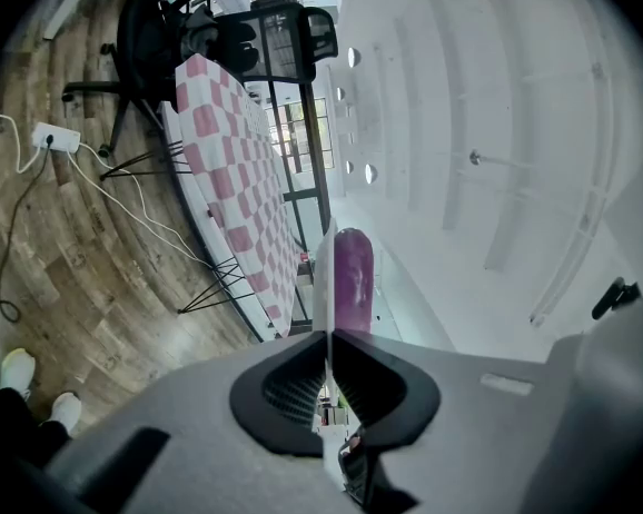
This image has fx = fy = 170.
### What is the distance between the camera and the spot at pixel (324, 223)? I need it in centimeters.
127.6

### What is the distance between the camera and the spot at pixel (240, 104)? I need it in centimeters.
49.4

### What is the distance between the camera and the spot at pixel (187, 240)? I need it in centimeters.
106.6

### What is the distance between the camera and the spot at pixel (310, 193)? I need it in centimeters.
114.9

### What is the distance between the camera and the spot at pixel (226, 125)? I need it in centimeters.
40.7

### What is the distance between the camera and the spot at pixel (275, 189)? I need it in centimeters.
92.0

